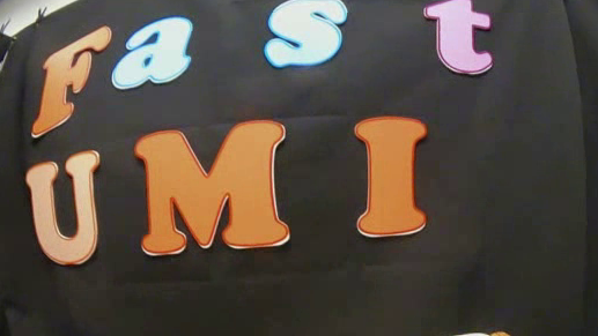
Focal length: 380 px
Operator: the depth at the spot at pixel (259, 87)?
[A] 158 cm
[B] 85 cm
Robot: [B]
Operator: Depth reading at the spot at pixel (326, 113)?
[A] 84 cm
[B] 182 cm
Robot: [A]
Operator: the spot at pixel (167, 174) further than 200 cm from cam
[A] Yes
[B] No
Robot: [B]
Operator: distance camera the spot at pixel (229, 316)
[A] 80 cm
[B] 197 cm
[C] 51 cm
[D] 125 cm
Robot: [A]
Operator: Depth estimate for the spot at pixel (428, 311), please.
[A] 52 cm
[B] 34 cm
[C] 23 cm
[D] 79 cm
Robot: [D]
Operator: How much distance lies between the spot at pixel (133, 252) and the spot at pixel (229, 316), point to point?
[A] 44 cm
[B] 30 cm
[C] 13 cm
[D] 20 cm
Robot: [B]
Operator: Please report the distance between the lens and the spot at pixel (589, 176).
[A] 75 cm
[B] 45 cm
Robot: [A]
